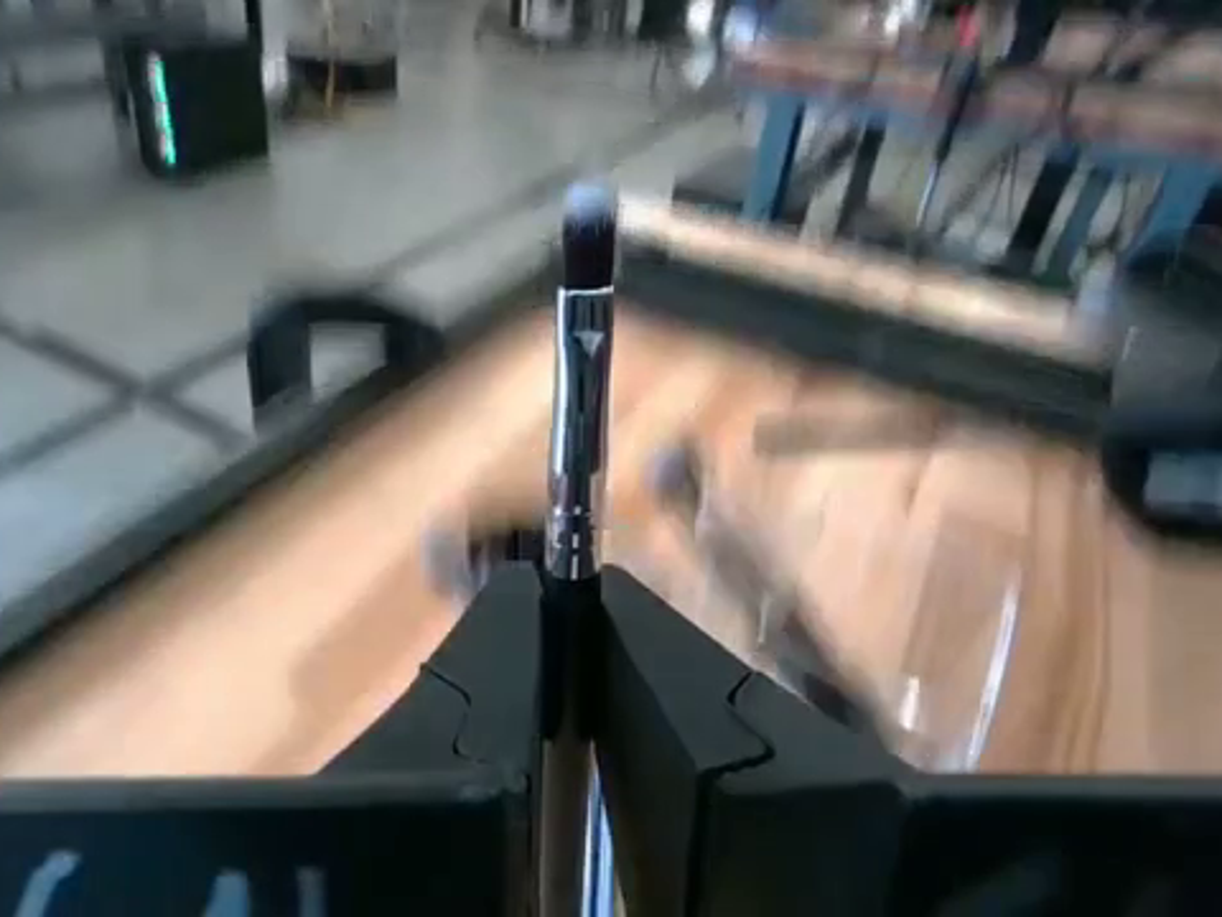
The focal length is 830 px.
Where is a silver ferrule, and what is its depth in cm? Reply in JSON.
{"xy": [584, 327], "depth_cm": 9.0}
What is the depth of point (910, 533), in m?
0.349
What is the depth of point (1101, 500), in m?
0.374
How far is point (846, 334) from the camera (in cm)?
46.3
